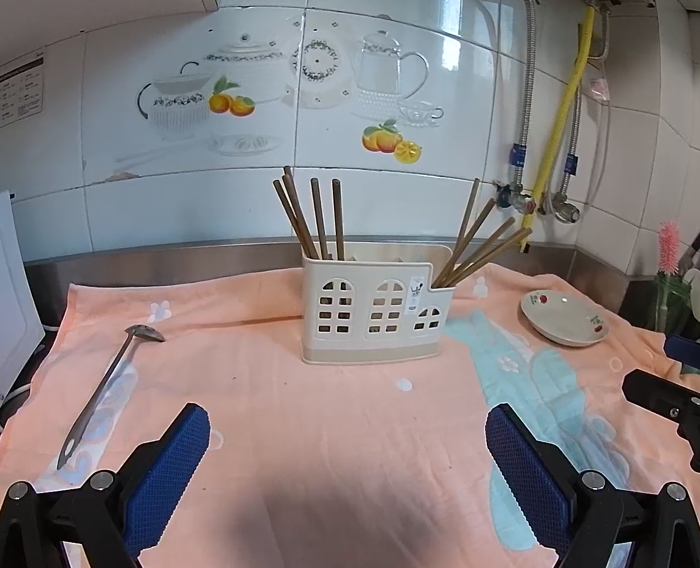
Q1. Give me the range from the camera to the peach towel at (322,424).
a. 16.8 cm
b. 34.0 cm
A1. b.

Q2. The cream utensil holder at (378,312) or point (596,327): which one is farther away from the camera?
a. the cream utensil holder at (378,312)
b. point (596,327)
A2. b.

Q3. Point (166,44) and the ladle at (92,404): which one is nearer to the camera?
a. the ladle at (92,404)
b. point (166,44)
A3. a.

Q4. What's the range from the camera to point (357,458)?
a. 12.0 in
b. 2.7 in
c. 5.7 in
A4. a.

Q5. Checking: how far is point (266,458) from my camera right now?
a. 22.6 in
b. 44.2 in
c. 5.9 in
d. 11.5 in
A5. d.

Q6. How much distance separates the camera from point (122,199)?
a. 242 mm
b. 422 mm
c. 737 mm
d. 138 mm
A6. b.

